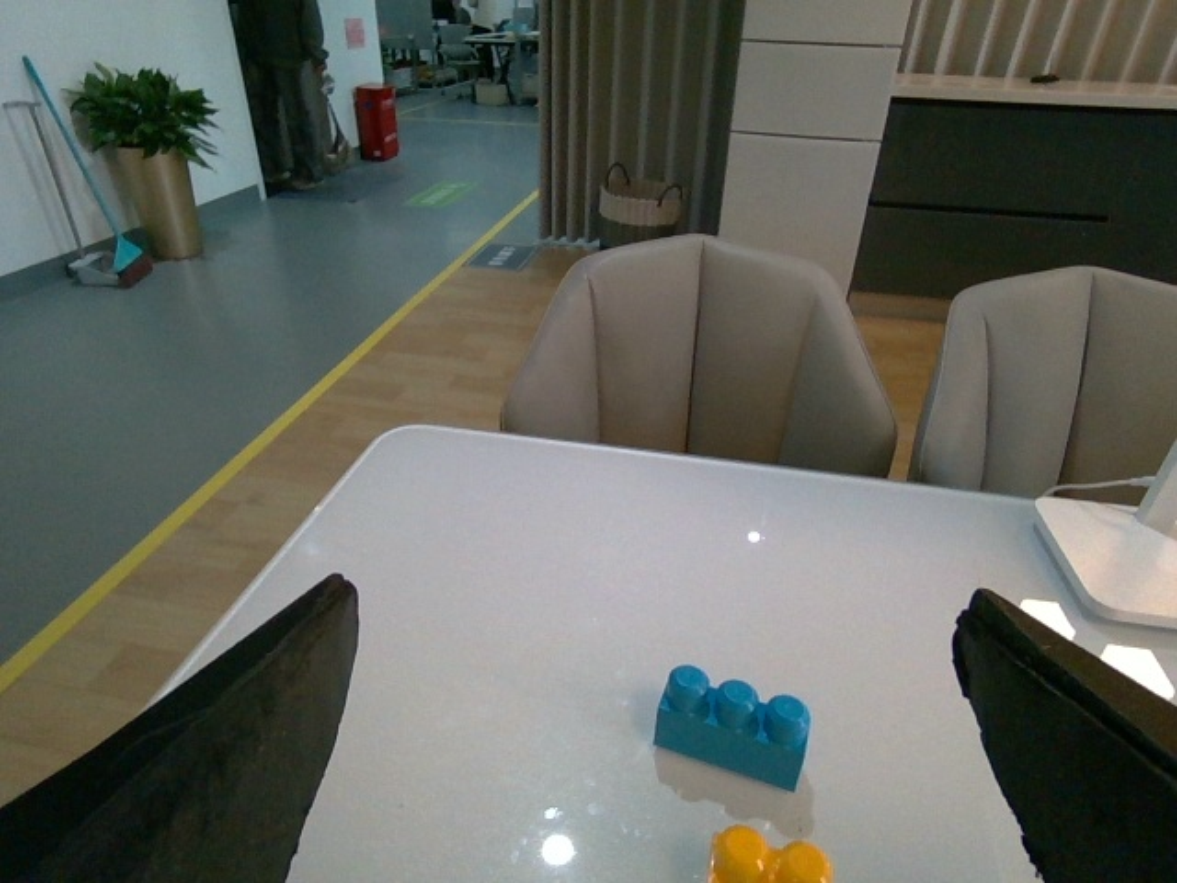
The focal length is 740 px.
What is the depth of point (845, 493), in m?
0.788
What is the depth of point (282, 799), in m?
0.081
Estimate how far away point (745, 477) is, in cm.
81.8
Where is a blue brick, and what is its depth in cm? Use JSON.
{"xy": [721, 725], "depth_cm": 45.2}
